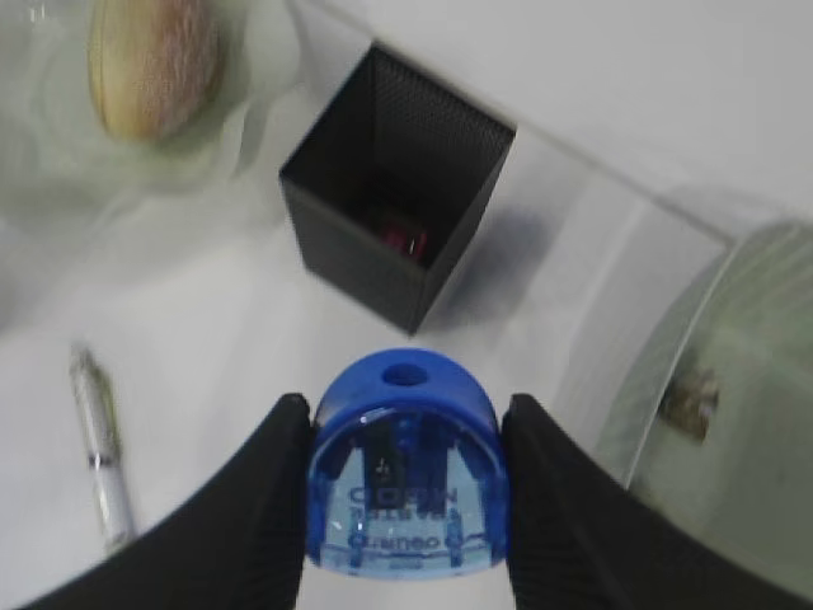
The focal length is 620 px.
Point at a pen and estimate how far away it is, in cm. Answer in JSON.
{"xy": [89, 380], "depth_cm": 31.7}
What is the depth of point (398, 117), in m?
0.298
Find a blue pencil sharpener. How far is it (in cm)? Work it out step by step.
Location: (408, 477)
Opposite edges: (407, 350), (407, 577)
Span in the image = 577 − 350 = 227 px
Physical span ≈ 4.0 cm
Distance = focal length × physical span / span in the image = 620 × 4.0 / 227 = 10.9 cm
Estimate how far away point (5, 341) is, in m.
0.328
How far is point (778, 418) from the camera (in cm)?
33.5
